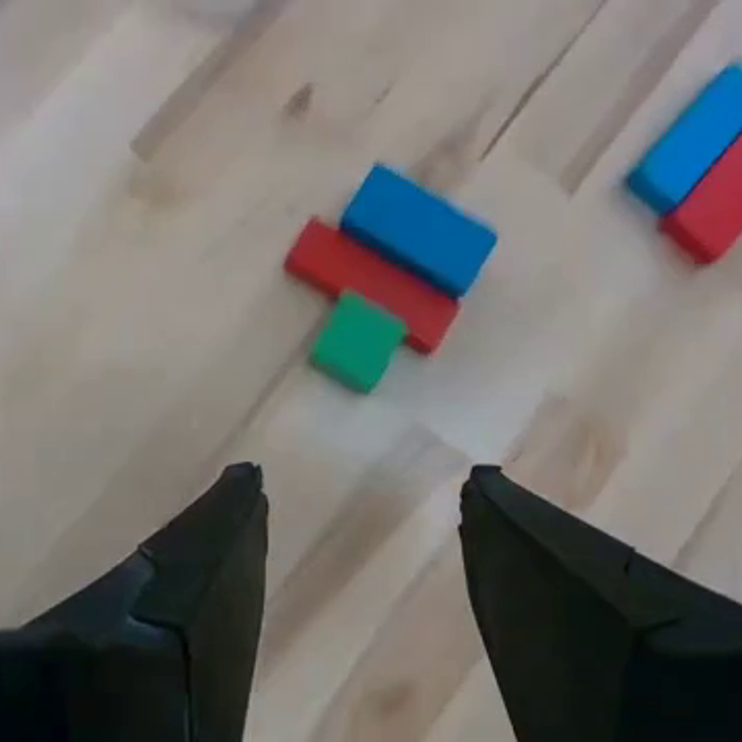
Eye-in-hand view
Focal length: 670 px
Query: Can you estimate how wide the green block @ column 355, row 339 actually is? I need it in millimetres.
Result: Looks like 30 mm.
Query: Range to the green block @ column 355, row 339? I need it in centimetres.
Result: Close to 26.6 cm.
